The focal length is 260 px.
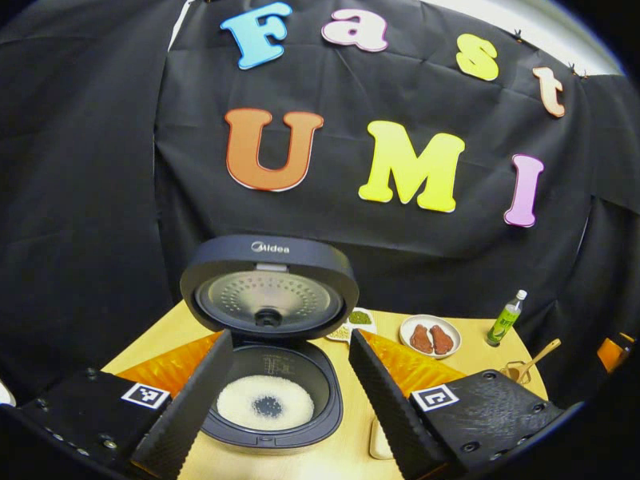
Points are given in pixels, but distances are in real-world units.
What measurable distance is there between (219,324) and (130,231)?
0.648 m

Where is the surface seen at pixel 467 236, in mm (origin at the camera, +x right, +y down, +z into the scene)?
(504, -6, 763)

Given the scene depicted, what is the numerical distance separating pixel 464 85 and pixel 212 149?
0.911 metres

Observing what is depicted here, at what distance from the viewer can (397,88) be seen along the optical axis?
25.82 inches

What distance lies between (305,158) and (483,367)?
86.8 centimetres

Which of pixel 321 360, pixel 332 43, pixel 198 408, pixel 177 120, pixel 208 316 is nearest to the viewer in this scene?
pixel 198 408

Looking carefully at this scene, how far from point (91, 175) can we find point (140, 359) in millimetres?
610

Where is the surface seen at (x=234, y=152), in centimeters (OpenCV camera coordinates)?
(-28.0, -33.0, 76.2)

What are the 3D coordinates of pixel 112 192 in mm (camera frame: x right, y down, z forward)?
(-660, -166, 600)

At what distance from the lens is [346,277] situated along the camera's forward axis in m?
0.254

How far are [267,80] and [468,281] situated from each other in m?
1.063

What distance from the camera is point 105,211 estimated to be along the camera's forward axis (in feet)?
1.930

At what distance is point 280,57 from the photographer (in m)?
0.647

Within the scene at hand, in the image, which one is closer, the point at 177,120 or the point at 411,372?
the point at 411,372

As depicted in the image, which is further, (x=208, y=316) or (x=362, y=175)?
(x=362, y=175)

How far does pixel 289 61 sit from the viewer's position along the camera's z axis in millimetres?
652

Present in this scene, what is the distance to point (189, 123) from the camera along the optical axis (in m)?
0.716

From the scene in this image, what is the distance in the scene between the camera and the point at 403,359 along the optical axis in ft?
0.365

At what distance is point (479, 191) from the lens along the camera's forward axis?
72.2 centimetres

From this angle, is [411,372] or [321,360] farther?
[321,360]

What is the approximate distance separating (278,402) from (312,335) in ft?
0.516

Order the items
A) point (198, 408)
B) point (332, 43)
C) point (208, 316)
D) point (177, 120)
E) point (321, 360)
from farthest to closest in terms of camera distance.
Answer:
point (177, 120), point (332, 43), point (321, 360), point (208, 316), point (198, 408)

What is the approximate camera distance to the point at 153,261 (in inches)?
32.64
